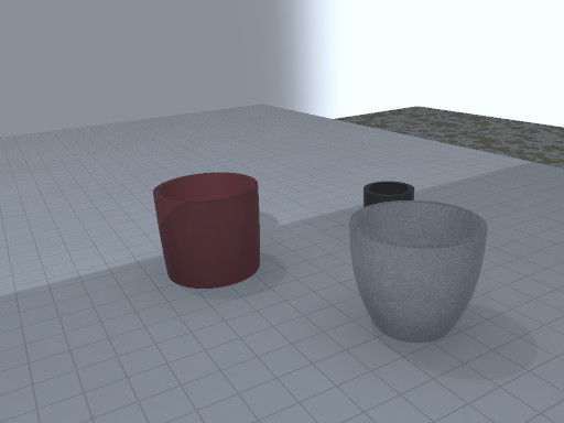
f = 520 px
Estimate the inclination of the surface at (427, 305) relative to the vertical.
12 deg
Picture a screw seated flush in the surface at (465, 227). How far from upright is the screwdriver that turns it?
88 deg
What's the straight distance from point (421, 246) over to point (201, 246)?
11.9 centimeters
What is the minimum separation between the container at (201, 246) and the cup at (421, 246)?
6.3 centimeters
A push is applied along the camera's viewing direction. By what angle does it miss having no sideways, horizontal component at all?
70 deg
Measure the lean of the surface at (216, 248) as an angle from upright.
2 deg
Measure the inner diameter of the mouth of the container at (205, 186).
5.2 centimeters
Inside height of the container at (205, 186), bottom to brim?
4.7 centimeters
